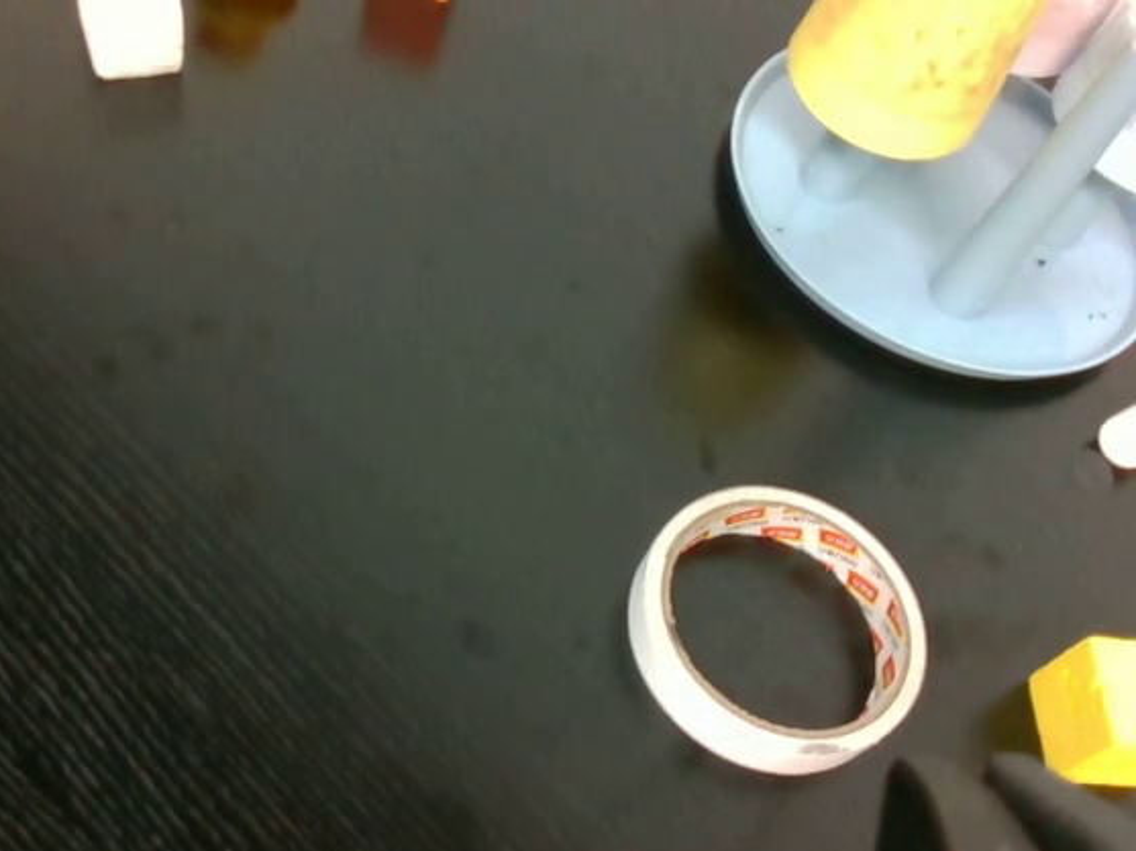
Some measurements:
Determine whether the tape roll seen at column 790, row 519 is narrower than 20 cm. yes
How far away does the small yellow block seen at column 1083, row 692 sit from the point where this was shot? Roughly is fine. 37 cm
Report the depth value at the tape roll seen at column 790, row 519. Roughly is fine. 40 cm
